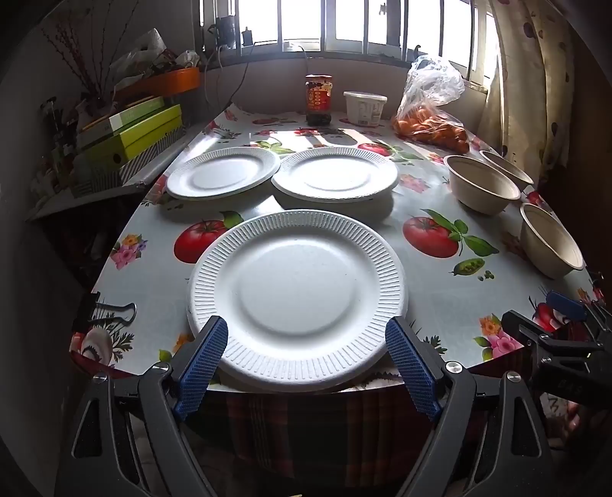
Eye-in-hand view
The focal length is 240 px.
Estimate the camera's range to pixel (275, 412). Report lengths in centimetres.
It's about 12.5 cm away.
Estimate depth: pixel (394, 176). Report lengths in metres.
Roughly 0.277 m.
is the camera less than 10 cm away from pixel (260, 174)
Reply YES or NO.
NO
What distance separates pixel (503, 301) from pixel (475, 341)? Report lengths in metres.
~0.068 m
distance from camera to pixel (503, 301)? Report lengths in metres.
Depth: 0.166 m.
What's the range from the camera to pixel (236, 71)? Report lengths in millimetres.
Its depth is about 582 mm.
